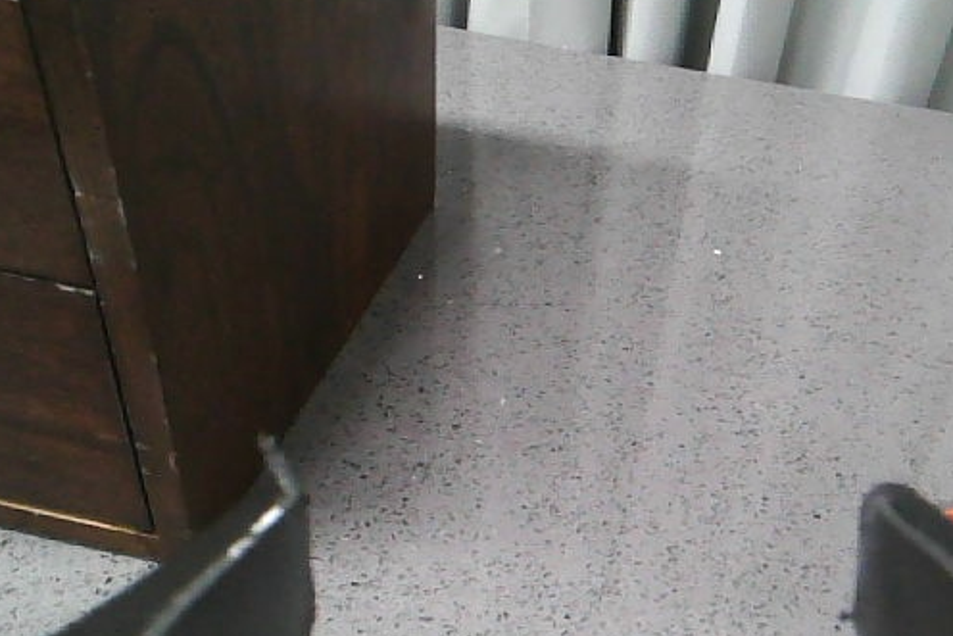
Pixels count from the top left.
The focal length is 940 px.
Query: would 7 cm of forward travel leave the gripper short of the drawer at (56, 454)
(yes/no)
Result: yes
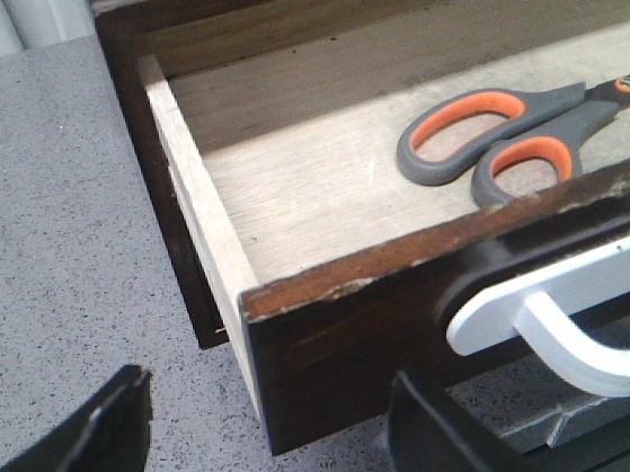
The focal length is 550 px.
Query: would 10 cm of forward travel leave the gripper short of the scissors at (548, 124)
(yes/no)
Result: yes
